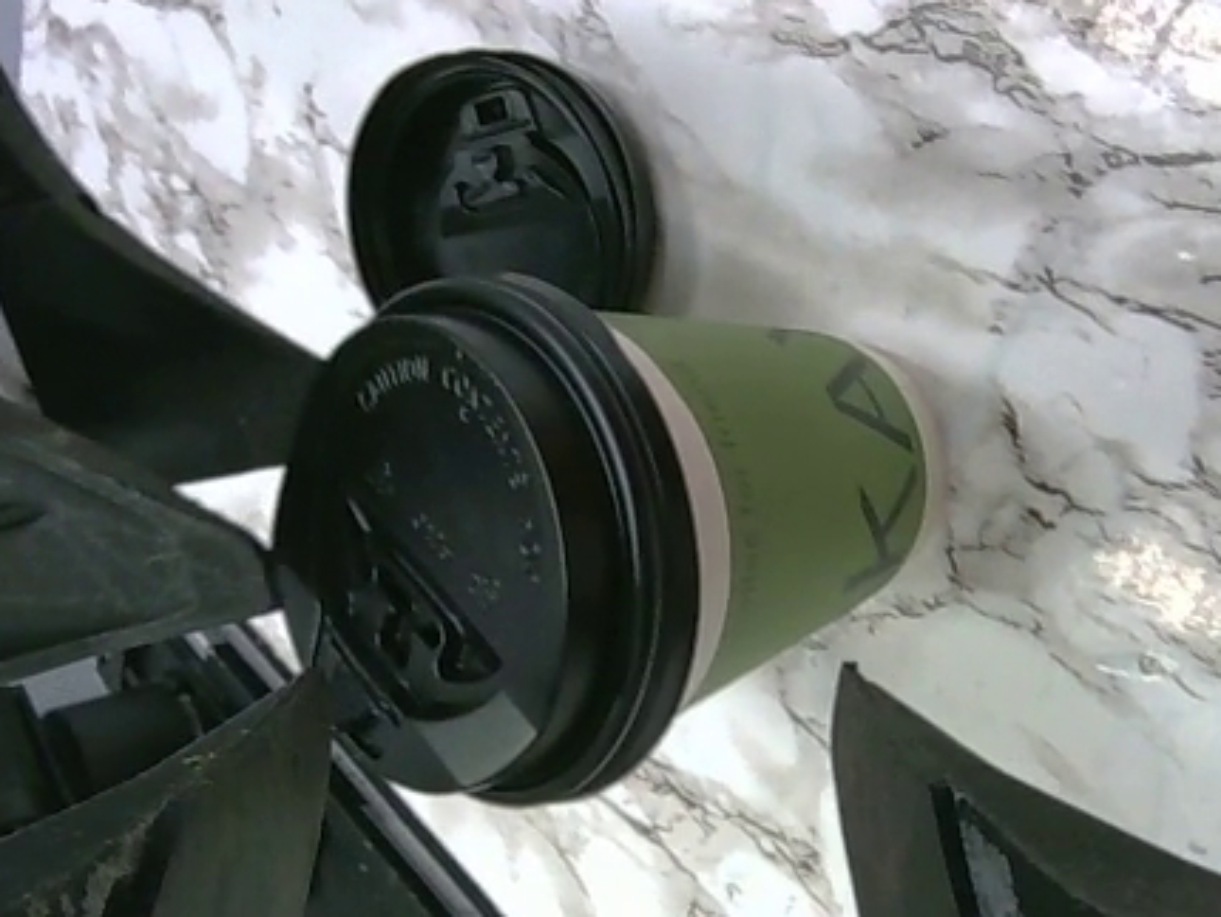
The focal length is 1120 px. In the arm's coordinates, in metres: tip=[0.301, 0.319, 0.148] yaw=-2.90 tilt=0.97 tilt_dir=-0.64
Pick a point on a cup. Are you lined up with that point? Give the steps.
Cup: at (563, 512)
Going straight down, the gripper lands at: (656, 681)
Offset right in the picture ≈ -0.007 m
Offset up in the picture ≈ 0.025 m
Picture right, in the arm's axes = (cos(yaw), sin(yaw)) = (cos(-2.90), sin(-2.90)) = (-0.971, -0.239)
Picture up, in the arm's axes = (-sin(yaw), cos(yaw)) = (0.239, -0.971)
Move = offset right × picture right + offset up × picture up = -0.007 × (-0.971, -0.239) + 0.025 × (0.239, -0.971) = (0.013, -0.023) m
New position = tip + move = (0.301, 0.319) + (0.013, -0.023) = (0.314, 0.296) m
Distance to move = √(0.013² + (-0.023)²) = 0.026 m
Lined up (within 0.02 m)? 0.026 ≥ 0.02, so no
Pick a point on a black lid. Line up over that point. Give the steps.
Black lid: at (492, 168)
Going straight down, the gripper lands at: (656, 681)
Offset right in the picture ≈ -0.136 m
Offset up in the picture ≈ 0.095 m
Picture right, in the arm's axes = (cos(yaw), sin(yaw)) = (cos(-2.90), sin(-2.90)) = (-0.971, -0.239)
Picture up, in the arm's axes = (-sin(yaw), cos(yaw)) = (0.239, -0.971)
Move = offset right × picture right + offset up × picture up = -0.136 × (-0.971, -0.239) + 0.095 × (0.239, -0.971) = (0.155, -0.060) m
New position = tip + move = (0.301, 0.319) + (0.155, -0.060) = (0.456, 0.259) m
Distance to move = √(0.155² + (-0.060)²) = 0.166 m
Lined up before moving (within 0.02 m)? 0.166 ≥ 0.02, so no
